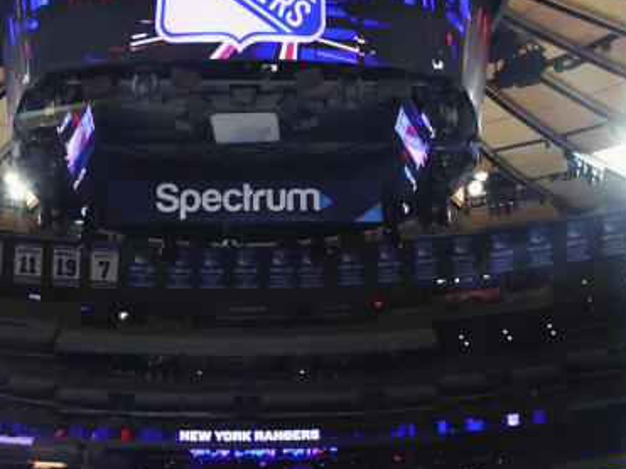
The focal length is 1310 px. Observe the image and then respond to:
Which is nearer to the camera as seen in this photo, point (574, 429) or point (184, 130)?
point (184, 130)

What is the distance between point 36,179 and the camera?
16937mm

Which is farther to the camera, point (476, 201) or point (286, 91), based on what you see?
point (476, 201)

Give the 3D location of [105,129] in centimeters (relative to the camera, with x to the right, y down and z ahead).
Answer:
(-257, -131, 1610)

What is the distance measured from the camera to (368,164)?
1687 centimetres

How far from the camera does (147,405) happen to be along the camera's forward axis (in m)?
43.7

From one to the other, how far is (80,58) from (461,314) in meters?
30.6

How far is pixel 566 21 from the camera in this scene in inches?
850

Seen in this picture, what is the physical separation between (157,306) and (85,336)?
3.13 metres

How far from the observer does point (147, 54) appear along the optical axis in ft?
46.7

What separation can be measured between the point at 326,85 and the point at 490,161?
45.6 ft

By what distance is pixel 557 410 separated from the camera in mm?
43292

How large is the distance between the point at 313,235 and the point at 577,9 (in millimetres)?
6513

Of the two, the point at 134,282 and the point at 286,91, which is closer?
the point at 286,91

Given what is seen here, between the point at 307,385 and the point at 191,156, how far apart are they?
28.2m

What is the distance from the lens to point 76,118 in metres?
15.7

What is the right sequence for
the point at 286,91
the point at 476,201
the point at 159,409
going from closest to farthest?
1. the point at 286,91
2. the point at 476,201
3. the point at 159,409

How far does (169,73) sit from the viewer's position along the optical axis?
14.5 m

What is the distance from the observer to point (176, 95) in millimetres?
14801

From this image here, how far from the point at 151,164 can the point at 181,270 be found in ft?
84.9

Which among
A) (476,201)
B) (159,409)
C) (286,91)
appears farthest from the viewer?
(159,409)

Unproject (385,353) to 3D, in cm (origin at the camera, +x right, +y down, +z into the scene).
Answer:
(235, 395, 4447)

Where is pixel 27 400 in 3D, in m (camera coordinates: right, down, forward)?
(-9.34, 5.49, 42.34)
